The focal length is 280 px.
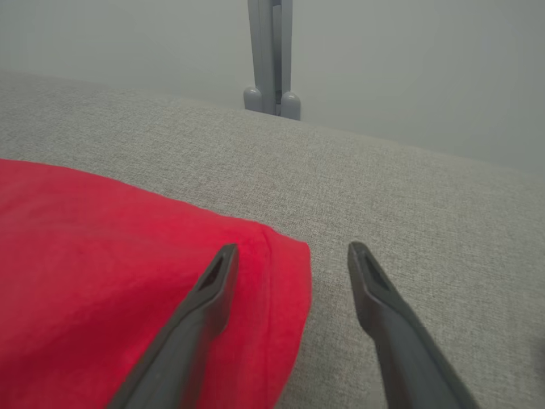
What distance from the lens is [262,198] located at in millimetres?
198

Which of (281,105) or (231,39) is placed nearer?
(231,39)

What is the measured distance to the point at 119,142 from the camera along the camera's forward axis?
24.3 centimetres

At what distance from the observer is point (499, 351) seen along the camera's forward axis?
12.8 centimetres

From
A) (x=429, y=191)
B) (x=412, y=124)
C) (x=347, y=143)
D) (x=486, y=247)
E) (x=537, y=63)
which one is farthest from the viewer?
(x=412, y=124)

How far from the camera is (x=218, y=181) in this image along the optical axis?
0.688 ft

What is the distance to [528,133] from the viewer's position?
42.1 cm

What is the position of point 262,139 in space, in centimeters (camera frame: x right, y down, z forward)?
(-0.9, -5.8, 25.7)

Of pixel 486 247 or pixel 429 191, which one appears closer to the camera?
pixel 486 247

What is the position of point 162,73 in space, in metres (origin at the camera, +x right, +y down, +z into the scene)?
(-0.230, -0.272, 0.618)

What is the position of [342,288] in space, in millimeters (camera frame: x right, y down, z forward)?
(39, 47, 151)

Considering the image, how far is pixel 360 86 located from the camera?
19.19 inches

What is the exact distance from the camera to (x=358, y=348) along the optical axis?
0.426 ft

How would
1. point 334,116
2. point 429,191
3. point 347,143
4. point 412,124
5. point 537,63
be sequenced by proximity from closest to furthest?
point 429,191, point 347,143, point 537,63, point 412,124, point 334,116

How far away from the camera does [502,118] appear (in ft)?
1.395

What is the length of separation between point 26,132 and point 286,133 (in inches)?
9.00

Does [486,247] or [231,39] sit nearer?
[486,247]

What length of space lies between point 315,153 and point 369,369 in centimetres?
17.1

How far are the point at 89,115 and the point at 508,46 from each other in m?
0.515

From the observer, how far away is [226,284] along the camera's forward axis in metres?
0.085

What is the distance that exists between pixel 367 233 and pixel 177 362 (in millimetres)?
145

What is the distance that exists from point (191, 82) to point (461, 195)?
56.4 centimetres

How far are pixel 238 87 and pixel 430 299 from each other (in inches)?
21.12
